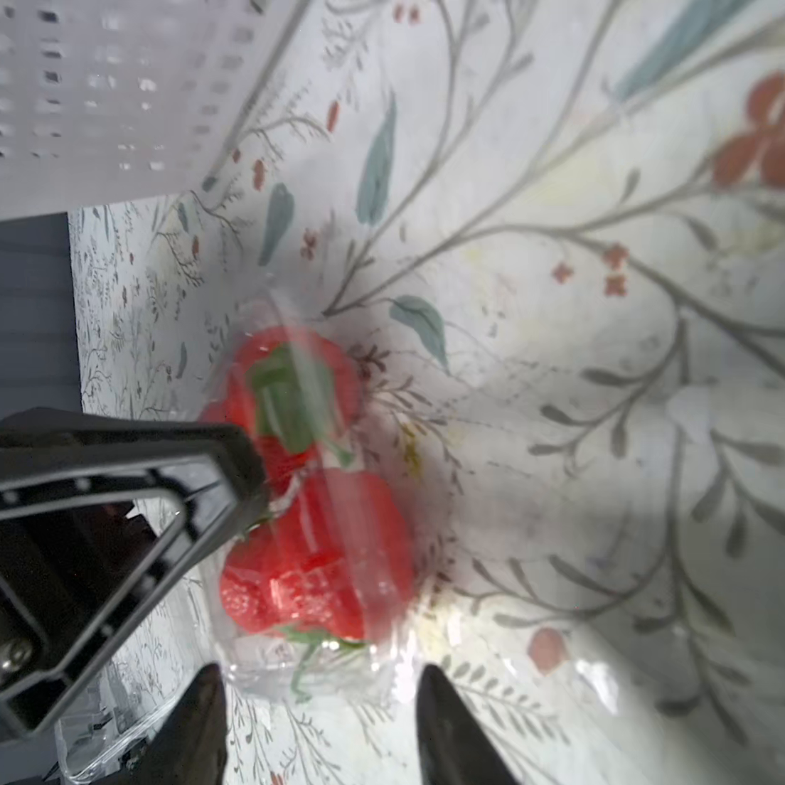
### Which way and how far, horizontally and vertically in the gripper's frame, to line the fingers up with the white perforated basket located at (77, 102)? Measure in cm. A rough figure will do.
It's 8cm to the left and 10cm up in the gripper's frame.

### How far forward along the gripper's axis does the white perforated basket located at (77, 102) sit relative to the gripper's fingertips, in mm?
Approximately 113mm.

